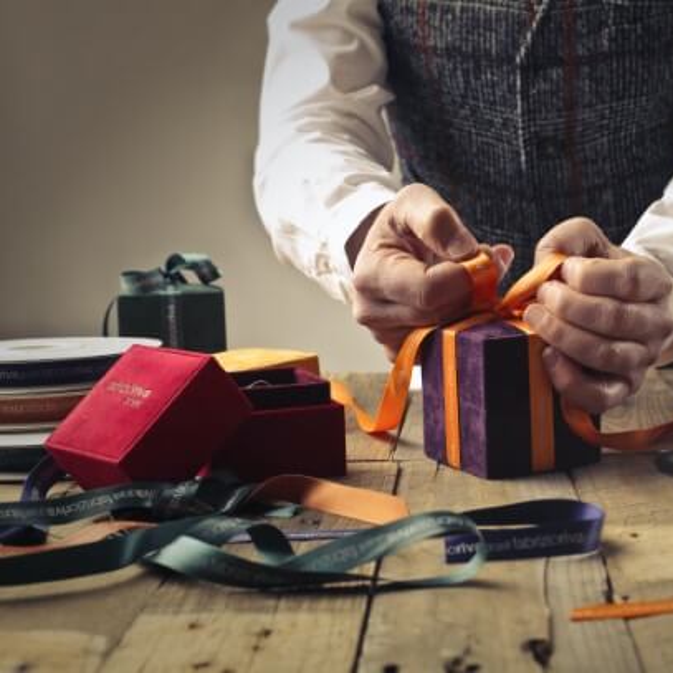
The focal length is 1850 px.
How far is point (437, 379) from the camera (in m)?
1.083
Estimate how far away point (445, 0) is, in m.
1.369
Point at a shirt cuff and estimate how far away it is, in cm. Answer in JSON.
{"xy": [349, 225], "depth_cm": 122.0}
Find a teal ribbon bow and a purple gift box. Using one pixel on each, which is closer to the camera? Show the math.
Teal ribbon bow: at (164, 278), depth ≈ 133.5 cm
Purple gift box: at (491, 405), depth ≈ 104.1 cm
Compare the depths: 104.1 < 133.5
Answer: purple gift box
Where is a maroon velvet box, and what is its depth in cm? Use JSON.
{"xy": [149, 419], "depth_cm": 98.2}
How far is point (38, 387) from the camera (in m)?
1.082
